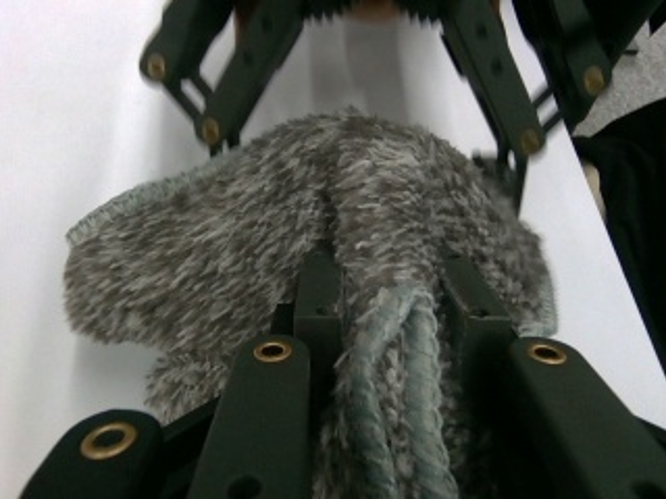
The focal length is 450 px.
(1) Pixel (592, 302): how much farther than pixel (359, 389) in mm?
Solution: 97mm
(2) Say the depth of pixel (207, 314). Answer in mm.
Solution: 106mm
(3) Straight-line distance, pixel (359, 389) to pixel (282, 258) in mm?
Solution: 39mm
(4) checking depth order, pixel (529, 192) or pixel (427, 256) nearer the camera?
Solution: Pixel (427, 256)
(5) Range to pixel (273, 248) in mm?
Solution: 106mm
